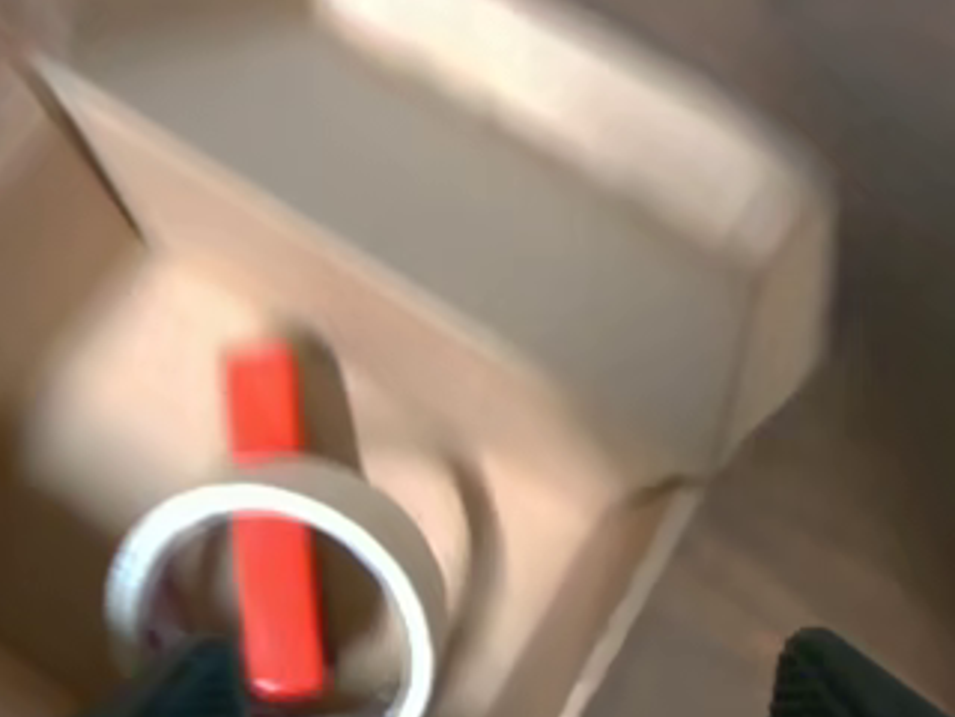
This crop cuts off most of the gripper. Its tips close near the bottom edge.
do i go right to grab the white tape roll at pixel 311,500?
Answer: no
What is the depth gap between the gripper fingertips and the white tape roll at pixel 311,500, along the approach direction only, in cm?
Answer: Approximately 13.2 cm.
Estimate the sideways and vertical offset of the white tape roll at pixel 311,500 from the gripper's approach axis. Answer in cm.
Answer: 4.9 cm to the left and 6.3 cm down.
